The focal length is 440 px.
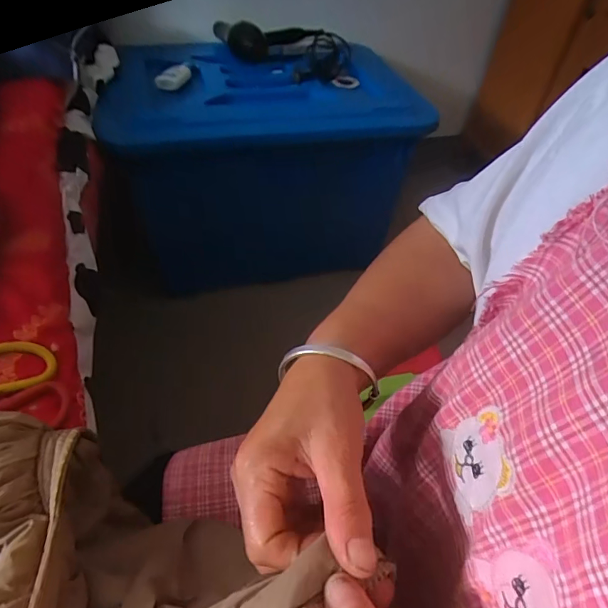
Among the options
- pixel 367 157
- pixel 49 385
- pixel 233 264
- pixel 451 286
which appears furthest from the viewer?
pixel 233 264

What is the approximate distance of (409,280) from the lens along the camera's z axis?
31.9cm

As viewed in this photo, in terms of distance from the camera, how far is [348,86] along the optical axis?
3.697ft

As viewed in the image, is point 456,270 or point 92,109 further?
point 92,109

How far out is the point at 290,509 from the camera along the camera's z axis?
0.831ft

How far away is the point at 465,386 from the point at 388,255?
135 millimetres

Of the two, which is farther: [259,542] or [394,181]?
[394,181]

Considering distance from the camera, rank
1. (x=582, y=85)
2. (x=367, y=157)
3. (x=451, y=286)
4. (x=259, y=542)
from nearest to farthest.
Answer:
(x=259, y=542), (x=582, y=85), (x=451, y=286), (x=367, y=157)

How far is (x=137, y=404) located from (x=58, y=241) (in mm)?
709

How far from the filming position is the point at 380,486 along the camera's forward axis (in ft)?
1.158

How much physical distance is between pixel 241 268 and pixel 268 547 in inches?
43.34

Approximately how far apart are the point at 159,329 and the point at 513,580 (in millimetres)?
1025

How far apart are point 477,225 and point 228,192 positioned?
82.7cm

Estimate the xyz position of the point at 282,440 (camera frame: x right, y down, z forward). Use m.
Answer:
(-0.011, 0.070, 0.227)

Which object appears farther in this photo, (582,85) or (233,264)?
(233,264)

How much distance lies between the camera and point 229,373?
1175 millimetres

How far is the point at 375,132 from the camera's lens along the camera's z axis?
96.6 cm

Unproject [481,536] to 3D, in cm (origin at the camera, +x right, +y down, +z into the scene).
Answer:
(8.5, 11.1, 21.2)

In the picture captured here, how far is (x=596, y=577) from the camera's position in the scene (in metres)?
0.157

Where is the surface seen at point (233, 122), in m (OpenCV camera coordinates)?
(-0.141, -0.366, 0.894)

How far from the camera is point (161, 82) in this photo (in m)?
0.974

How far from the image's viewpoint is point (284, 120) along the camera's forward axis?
0.908m

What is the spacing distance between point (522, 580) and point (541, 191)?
0.617ft
